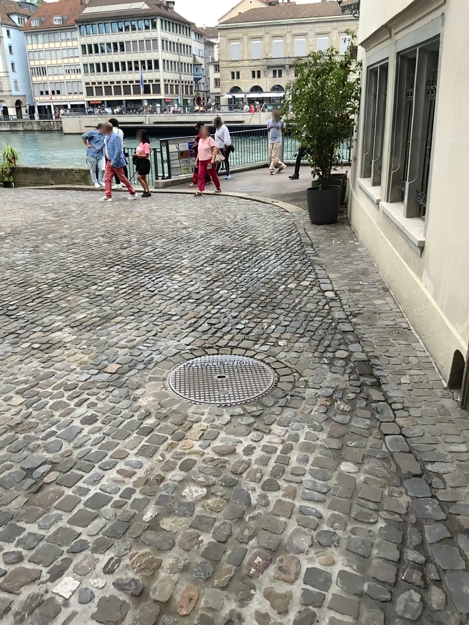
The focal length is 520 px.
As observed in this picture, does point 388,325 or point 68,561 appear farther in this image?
point 388,325

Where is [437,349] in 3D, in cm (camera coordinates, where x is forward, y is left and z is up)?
(347, -136, -29)

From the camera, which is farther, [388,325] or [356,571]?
[388,325]

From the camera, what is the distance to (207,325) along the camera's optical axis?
420 cm

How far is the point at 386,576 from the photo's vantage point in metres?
1.88

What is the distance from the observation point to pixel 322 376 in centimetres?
336

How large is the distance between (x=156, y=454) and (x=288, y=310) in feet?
7.17

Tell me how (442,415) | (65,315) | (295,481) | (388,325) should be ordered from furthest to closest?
(65,315) → (388,325) → (442,415) → (295,481)

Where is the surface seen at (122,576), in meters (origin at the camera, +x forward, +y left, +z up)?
(1.86, 0.40, -0.97)

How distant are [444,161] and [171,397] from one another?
2.33 meters

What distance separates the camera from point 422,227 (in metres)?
4.39

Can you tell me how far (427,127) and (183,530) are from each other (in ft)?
13.5

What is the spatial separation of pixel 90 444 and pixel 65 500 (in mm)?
426

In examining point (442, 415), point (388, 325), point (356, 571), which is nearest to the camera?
point (356, 571)

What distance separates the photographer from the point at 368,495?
2283 millimetres

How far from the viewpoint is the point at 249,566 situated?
191 cm

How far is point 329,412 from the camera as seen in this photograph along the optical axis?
2.94 metres

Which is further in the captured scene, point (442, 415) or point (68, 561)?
point (442, 415)

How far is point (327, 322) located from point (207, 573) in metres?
2.59

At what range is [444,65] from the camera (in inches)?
130

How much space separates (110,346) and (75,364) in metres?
0.33

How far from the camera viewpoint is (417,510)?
7.21ft

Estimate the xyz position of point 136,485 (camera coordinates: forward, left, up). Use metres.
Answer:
(2.34, 0.43, -0.81)
